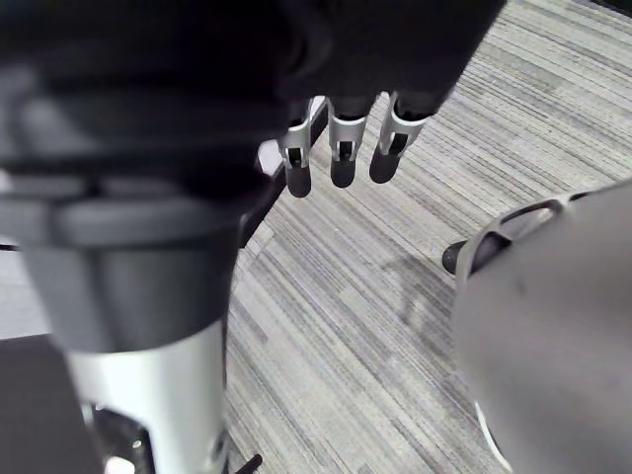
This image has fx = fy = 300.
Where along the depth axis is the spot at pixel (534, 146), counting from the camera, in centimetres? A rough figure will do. Looks like 51 centimetres.
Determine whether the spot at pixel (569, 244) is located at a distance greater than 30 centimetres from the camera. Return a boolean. False
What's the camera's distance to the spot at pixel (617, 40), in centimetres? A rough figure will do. The spot at pixel (617, 40) sits about 47 centimetres away.
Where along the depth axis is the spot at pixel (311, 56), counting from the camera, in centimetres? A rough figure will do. Close to 7 centimetres.
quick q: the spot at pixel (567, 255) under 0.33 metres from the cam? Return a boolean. True
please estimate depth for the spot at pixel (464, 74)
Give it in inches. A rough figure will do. Close to 22 inches.
